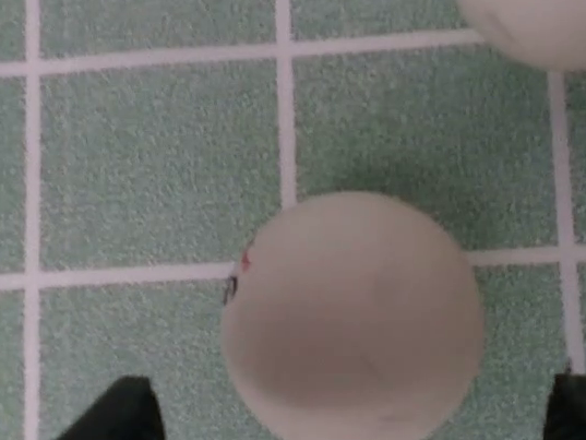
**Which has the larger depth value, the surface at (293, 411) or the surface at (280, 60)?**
the surface at (280, 60)

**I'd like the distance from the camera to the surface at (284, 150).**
6.9 inches

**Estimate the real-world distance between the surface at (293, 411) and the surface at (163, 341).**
1.6 inches

